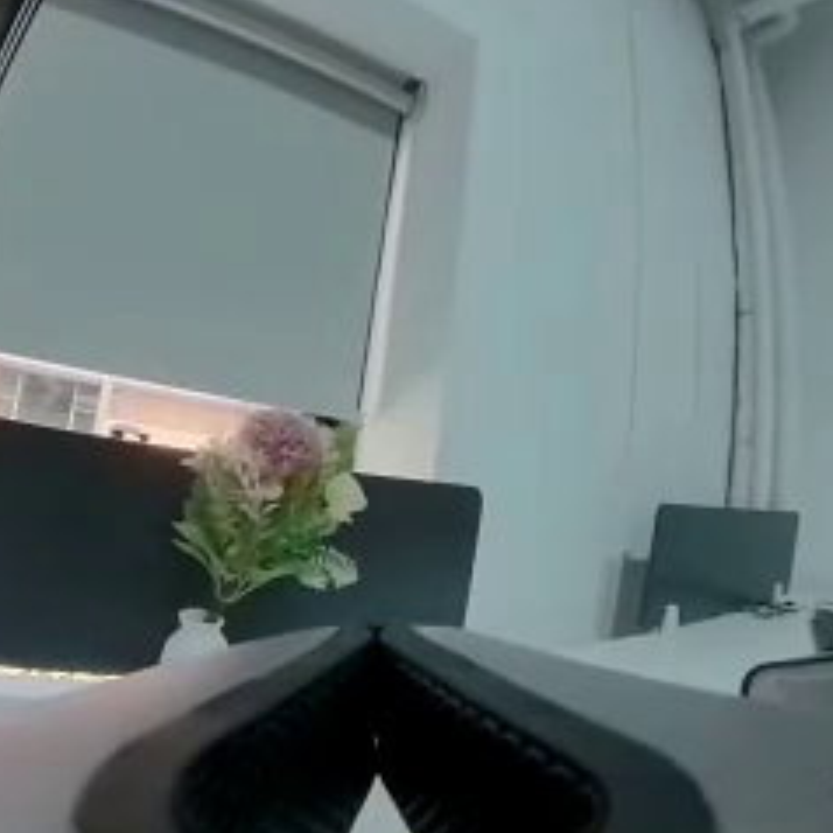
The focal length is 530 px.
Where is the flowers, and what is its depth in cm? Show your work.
Location: (267, 505)
Edge pixels: (178, 537), (359, 482)
Apparent size = sqrt((359 - 178)**2 + (537 - 482)**2) = 189 px
True size ~ 15.1 cm
Depth = focal length * true size / apparent size = 530 * 15.1 / 189 = 42.3 cm
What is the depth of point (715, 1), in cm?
142.1
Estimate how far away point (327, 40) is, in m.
0.860
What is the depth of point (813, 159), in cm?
135.2
